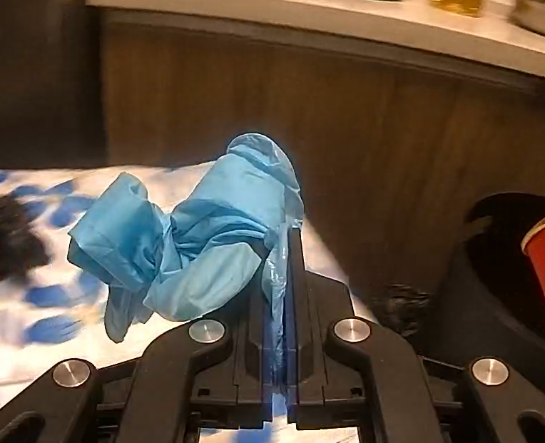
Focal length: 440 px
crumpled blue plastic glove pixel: (202,242)
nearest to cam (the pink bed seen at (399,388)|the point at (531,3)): not in view
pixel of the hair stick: no hair stick in view
